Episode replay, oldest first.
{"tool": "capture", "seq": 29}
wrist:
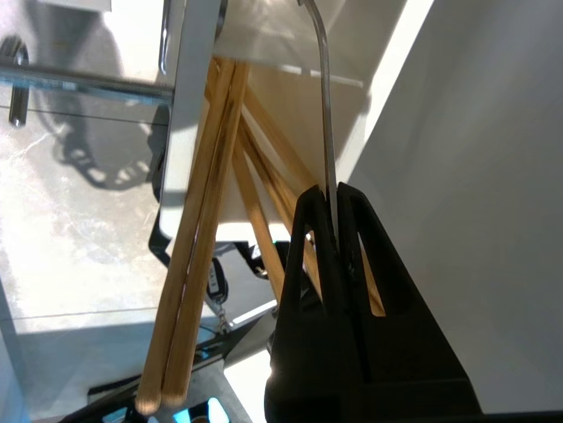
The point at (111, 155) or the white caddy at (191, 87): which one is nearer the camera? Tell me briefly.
The white caddy at (191, 87), by the look of it.
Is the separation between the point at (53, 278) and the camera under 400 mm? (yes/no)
No.
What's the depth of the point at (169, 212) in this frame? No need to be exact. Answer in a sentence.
The depth is 161 mm.
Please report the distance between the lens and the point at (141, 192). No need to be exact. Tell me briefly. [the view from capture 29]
808 mm from the camera.
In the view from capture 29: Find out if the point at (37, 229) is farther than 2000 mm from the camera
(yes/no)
No.
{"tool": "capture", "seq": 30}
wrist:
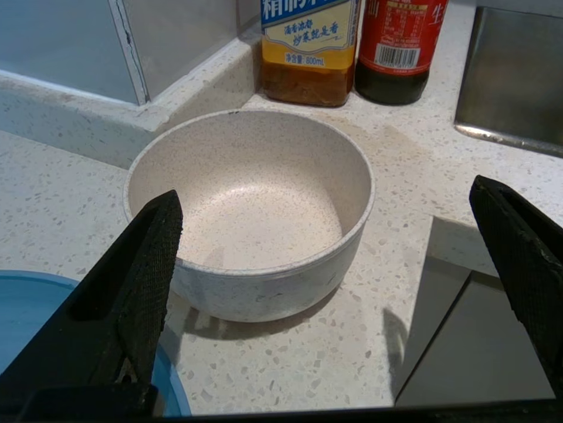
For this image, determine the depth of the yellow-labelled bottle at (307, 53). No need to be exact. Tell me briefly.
Estimated at 304 mm.
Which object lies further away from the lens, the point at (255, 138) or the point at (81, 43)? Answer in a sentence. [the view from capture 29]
The point at (81, 43) lies farther out.
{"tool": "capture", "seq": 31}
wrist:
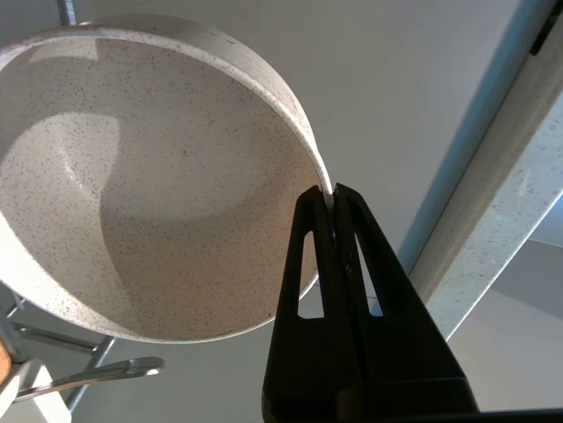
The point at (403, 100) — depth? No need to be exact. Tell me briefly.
Looks like 251 mm.
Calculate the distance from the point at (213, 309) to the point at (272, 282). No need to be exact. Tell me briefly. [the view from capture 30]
Straight line: 37 mm.
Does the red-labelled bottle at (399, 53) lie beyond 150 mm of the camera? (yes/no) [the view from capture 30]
Yes.
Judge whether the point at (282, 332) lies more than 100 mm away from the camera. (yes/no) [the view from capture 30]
Yes.
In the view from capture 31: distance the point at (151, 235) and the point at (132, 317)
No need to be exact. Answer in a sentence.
It comes to 40 mm.
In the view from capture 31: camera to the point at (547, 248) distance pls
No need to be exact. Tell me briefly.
Looks like 926 mm.
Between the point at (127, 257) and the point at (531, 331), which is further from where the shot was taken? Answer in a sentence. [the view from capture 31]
My answer is the point at (531, 331).
